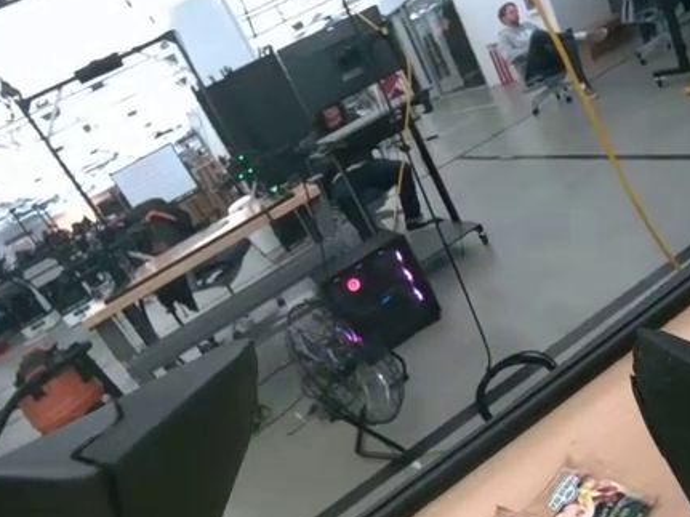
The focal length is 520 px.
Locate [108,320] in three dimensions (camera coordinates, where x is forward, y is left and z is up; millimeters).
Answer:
(2525, 1097, -292)

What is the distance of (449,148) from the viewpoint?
5051mm

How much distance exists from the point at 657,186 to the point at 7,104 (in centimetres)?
348.7

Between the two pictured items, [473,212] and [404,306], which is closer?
[404,306]

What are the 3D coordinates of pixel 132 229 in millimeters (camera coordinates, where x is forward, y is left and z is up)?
(3010, 1178, 161)

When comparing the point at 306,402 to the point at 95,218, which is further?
the point at 95,218

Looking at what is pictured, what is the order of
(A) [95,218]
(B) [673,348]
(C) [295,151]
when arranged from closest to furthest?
(B) [673,348], (C) [295,151], (A) [95,218]

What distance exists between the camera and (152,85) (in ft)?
9.71

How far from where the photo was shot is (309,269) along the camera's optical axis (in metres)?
2.63

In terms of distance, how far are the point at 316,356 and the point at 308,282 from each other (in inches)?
43.72

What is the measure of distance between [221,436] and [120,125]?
3.25 meters

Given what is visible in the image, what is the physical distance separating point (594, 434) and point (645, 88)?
468.3 cm

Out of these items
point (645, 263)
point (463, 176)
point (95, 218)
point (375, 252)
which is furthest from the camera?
point (463, 176)

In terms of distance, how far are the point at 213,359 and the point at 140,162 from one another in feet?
10.53

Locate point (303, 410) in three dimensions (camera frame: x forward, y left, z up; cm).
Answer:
(244.3, 18.7, -70.8)

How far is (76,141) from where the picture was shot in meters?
3.01

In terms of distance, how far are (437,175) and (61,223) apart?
2.31 m

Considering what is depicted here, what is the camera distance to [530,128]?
4847 mm

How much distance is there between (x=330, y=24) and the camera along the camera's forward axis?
8.584ft

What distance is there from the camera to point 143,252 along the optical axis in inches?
119.51

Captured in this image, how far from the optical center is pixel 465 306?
8.274 feet

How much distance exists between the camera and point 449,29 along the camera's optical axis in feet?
15.78

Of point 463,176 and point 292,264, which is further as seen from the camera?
point 463,176
